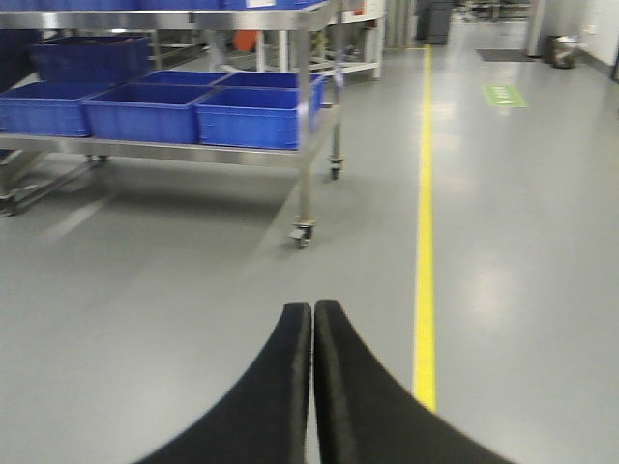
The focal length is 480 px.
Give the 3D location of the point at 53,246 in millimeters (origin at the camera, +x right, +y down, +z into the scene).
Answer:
(-930, 112, 1760)

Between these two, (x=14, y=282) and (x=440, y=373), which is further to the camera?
(x=14, y=282)

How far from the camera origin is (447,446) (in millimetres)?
61

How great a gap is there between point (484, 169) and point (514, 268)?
3.244 feet

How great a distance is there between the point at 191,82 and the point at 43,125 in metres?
0.738

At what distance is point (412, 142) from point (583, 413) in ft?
6.877

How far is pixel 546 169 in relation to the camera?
263.7 centimetres

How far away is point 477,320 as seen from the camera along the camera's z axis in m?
1.547

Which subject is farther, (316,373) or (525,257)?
(525,257)

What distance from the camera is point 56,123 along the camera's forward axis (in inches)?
82.03

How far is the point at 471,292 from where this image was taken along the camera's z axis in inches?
66.01

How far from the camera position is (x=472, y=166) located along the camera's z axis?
8.865 feet

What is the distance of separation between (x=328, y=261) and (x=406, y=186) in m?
0.988

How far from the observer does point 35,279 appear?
1.657 meters

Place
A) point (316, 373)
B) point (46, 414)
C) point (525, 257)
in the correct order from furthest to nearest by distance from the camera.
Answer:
point (525, 257)
point (46, 414)
point (316, 373)

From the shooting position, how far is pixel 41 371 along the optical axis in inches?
54.78

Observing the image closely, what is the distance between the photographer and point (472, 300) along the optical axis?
5.375ft

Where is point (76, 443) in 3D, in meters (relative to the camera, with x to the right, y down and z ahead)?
(-0.568, 0.558, 1.182)

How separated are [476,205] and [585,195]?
1.816 feet

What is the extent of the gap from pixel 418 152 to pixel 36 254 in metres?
2.097

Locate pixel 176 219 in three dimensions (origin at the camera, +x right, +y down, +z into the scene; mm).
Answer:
(-533, 15, 1932)

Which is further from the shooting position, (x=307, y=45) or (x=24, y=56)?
(x=24, y=56)

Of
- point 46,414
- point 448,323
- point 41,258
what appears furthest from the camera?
point 41,258
